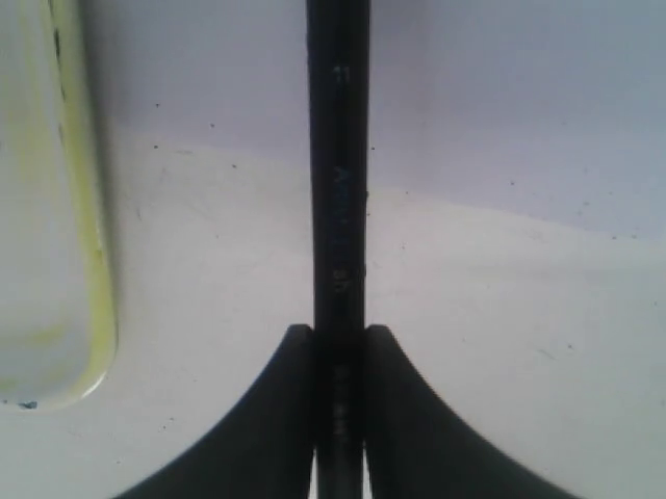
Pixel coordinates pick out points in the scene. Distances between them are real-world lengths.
Q1. Could you work out the distance between the spot at (558, 231) and the spot at (630, 318)? Use a full sentence.
A1. The distance separating the spot at (558, 231) and the spot at (630, 318) is roughly 40 millimeters.

Q2. Please estimate how far the spot at (113, 303) lies from the spot at (299, 145). Use a full sentence.
A2. In the real scene, the spot at (113, 303) and the spot at (299, 145) are separated by 77 millimeters, point to point.

Q3. Need depth of the spot at (42, 348) from the camera. Use a full sentence.
A3. Relative to the camera, the spot at (42, 348) sits at a depth of 166 millimeters.

Q4. Please report the distance between the lens and the spot at (630, 318). Use a full sentence.
A4. The image puts the spot at (630, 318) at a depth of 161 millimeters.

Q5. Answer this for the image: the spot at (340, 128) closer to the camera than the spot at (558, 231)? (yes/no)
A5. Yes.

Q6. Which is farther out, the spot at (113, 303) or the spot at (149, 463)? Use a full sentence.
A6. Measured from the camera, the farther of the spot at (113, 303) and the spot at (149, 463) is the spot at (149, 463).

Q7. Straight-line distance, the spot at (149, 463) to the spot at (340, 128)? Use a full sentence.
A7. The 3D distance between the spot at (149, 463) and the spot at (340, 128) comes to 154 millimeters.

